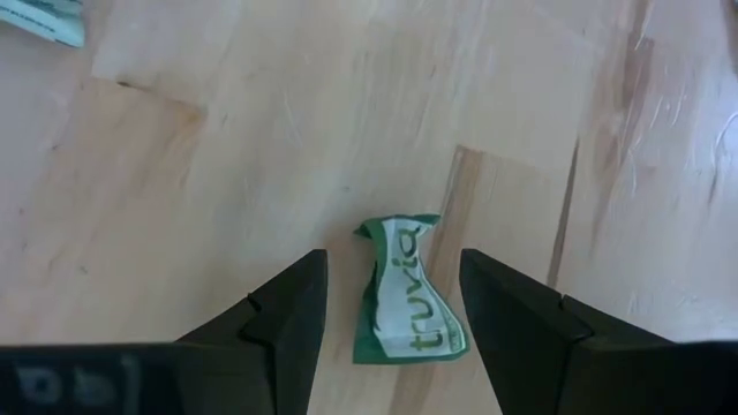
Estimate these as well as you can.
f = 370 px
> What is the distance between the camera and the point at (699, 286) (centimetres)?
13.6cm
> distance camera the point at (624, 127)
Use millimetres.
139mm
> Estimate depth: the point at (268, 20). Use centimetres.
13.4cm
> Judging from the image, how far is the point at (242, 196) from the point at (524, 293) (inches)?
3.6in
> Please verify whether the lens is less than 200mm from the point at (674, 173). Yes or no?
Yes
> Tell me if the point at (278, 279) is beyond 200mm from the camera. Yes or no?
No
